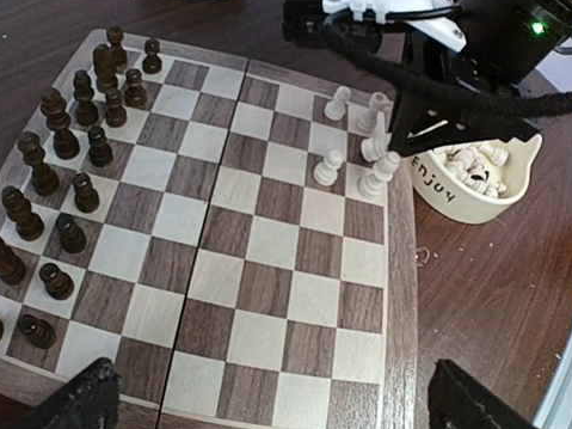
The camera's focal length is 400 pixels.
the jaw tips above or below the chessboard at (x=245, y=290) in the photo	below
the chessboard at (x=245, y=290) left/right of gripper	left
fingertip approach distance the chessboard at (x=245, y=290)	0.11 meters
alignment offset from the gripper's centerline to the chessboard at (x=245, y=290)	0.02 meters left and 0.06 meters down
